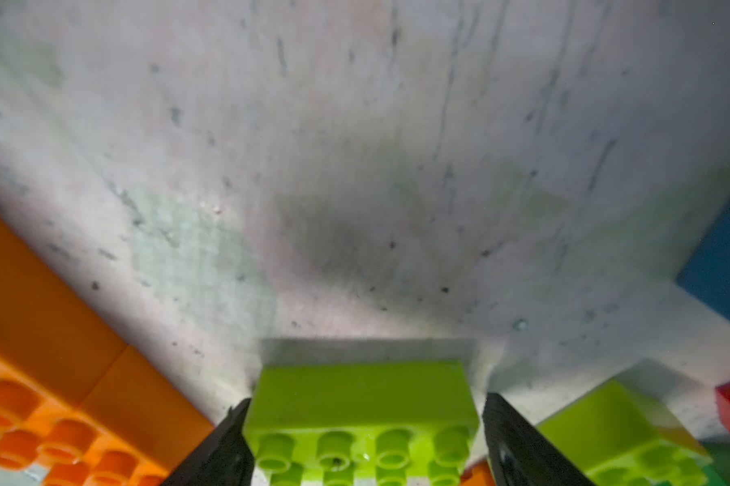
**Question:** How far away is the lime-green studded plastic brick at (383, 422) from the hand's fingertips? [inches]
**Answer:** 1 inch

